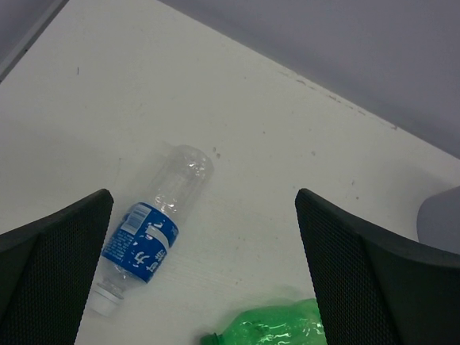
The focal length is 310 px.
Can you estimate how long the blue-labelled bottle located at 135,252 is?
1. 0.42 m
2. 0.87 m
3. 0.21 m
3.

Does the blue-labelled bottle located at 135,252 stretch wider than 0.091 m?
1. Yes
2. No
2.

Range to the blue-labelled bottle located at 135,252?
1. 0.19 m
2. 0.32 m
2.

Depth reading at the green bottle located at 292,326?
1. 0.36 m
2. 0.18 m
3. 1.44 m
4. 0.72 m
1.

